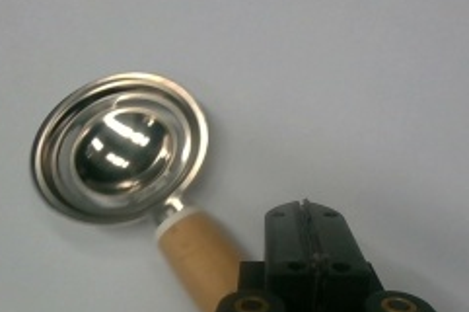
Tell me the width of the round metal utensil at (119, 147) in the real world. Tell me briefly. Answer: Approximately 7.3cm.
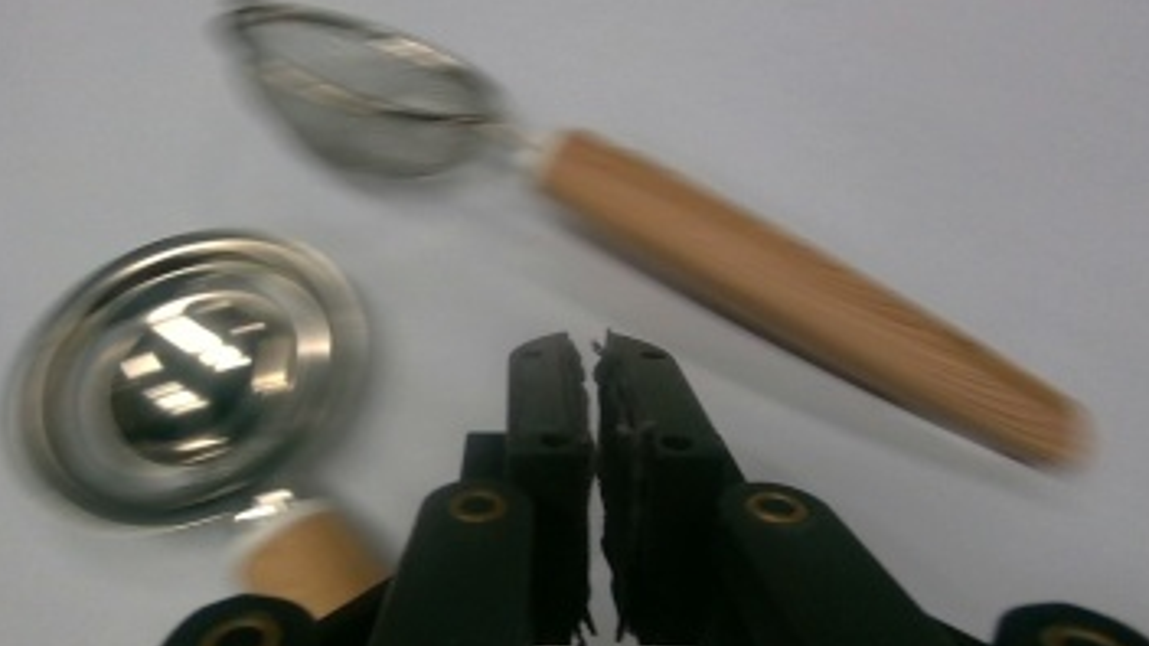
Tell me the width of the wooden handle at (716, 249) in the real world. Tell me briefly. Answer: Approximately 2.0cm.
